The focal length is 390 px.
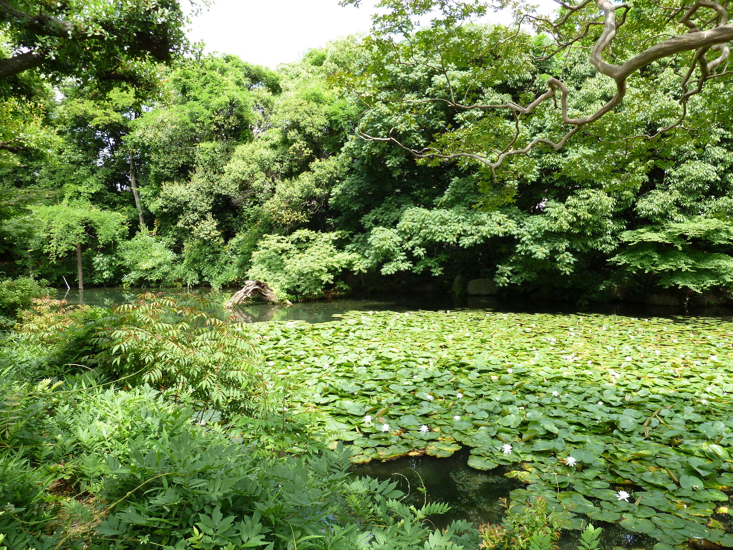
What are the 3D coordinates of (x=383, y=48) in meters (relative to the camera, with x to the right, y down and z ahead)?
(0.21, -2.89, 4.94)

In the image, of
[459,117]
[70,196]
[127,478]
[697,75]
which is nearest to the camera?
[127,478]

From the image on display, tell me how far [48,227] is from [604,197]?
1950 cm

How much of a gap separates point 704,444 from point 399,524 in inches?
97.0

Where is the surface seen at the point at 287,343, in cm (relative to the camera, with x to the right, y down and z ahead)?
(-104, 91, 513)

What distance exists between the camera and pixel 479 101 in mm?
8977

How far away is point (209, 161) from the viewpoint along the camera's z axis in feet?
52.0

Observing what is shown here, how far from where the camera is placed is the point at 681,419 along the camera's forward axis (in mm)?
2938

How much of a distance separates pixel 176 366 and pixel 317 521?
1.71m

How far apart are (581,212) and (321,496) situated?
9696mm

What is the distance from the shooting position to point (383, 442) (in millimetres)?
2777

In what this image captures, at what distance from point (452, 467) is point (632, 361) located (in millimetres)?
2923

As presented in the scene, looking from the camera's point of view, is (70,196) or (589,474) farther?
(70,196)

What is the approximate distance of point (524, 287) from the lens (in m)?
11.9

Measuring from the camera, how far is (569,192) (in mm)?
10328

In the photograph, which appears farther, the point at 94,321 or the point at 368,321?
the point at 368,321

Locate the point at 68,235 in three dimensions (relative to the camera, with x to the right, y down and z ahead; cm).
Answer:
(-1222, -162, 1589)

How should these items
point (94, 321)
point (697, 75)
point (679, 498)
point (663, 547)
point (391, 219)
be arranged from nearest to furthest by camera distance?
point (663, 547)
point (679, 498)
point (94, 321)
point (697, 75)
point (391, 219)

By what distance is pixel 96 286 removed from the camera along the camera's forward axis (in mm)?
17828

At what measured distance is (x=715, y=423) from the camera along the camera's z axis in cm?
280

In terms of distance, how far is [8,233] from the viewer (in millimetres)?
9406

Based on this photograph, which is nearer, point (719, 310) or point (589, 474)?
point (589, 474)

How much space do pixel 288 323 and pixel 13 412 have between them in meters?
4.70
